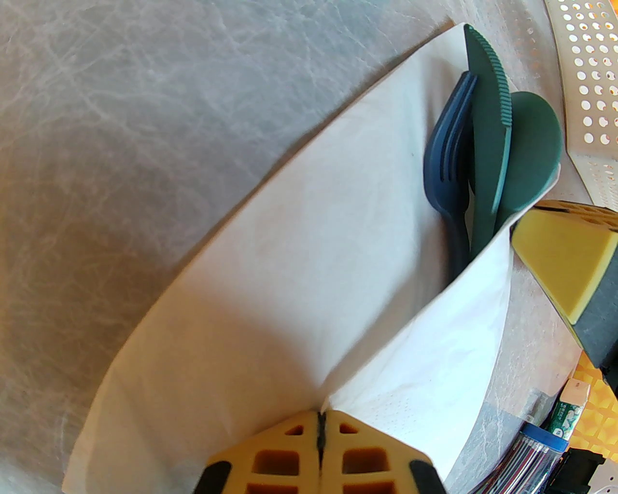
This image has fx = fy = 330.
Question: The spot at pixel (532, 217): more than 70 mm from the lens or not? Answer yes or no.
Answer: Yes

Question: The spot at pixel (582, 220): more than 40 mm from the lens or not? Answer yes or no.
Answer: Yes

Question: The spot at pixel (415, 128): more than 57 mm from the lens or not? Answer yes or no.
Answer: Yes

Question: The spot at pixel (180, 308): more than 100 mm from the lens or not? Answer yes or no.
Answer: No

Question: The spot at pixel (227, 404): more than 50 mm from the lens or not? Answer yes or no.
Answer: Yes

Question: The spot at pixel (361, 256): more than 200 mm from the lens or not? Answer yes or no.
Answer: No

